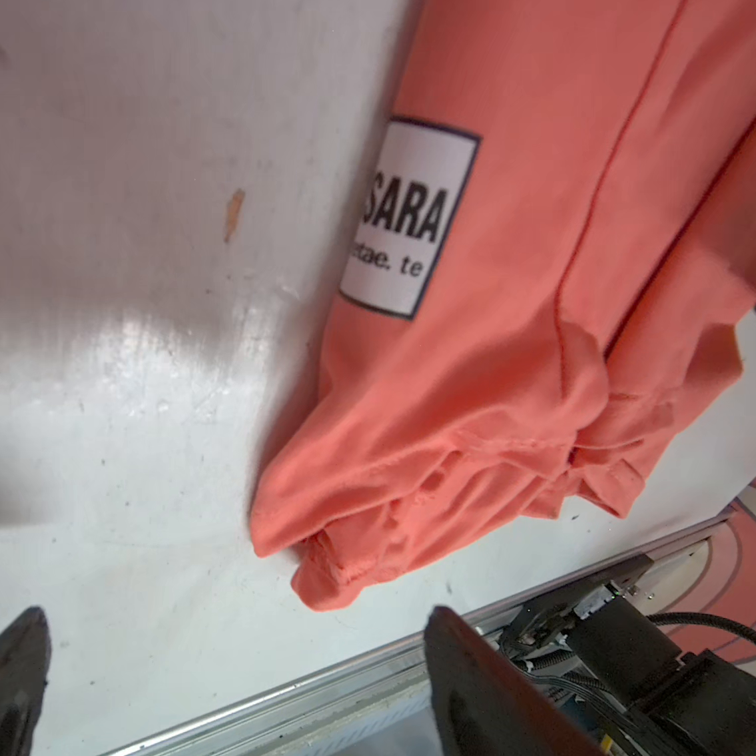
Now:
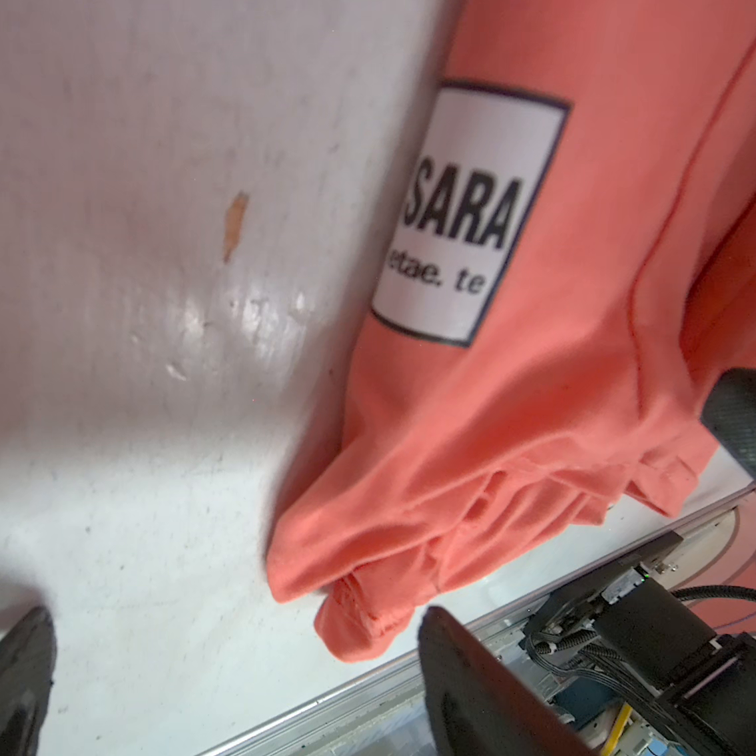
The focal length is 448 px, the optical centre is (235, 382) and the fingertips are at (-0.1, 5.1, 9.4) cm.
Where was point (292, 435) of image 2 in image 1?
[275, 399]
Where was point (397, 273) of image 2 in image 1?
[358, 259]
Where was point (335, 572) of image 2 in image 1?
[309, 528]
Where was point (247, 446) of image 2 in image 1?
[237, 403]
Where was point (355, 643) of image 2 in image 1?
[325, 592]
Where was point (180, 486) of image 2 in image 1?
[180, 433]
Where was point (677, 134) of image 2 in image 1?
[578, 167]
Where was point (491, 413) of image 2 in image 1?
[442, 391]
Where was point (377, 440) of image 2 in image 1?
[341, 397]
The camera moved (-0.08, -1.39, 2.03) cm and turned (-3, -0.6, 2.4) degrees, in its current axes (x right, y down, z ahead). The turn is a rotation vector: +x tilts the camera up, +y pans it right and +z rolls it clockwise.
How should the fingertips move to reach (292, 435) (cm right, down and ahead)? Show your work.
Same point in image 1: (275, 399)
Lens distortion: small
Without the rotation = (275, 399) rotated by (3, 0.6, -2.4) degrees = (280, 374)
Shift in y = 374 - 435 = -61 px
Pixels from centre = 374 - 382 = -8 px
Depth = (focal length × move down - pixels from centre × move ahead) / shift = (448 × (-1.39) - (-8) × 2.03) / (-61) = (-622.72 - (-16.24)) / (-61) = -606.48 / (-61) = 9.9 cm
Right of the camera = (x - centre x) × depth / focal length = (292 - 235) × 9.9 / 448 = 1.3 cm
Down from the camera = (y - centre y) × depth / focal length = (435 - 382) × 9.9 / 448 = 1.2 cm
From the fingertips = (right, down, depth) - fingertips = (1.3, 1.2, 9.9) - (-0.1, 5.1, 9.4) = (1.4, -3.9, 0.5) cm
Between the fingers? no
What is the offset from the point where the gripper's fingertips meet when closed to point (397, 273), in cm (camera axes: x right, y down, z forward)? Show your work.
Same point in image 1: (358, 259)
Lens distortion: small
Without the rotation = (358, 259) rotated by (3, 0.6, -2.4) degrees = (359, 228)
Shift in y = 228 - 273 = -45 px
Pixels from centre = 228 - 382 = -154 px
Depth = (focal length × move down - pixels from centre × move ahead) / shift = (448 × (-1.39) - (-154) × 2.03) / (-45) = (-622.72 - (-312.62)) / (-45) = -310.1 / (-45) = 6.9 cm
Right of the camera = (x - centre x) × depth / focal length = (397 - 235) × 6.9 / 448 = 2.5 cm
Down from the camera = (y - centre y) × depth / focal length = (273 - 382) × 6.9 / 448 = -1.7 cm
From the fingertips = (right, down, depth) - fingertips = (2.5, -1.7, 6.9) - (-0.1, 5.1, 9.4) = (2.6, -6.8, -2.5) cm
Between the fingers? no
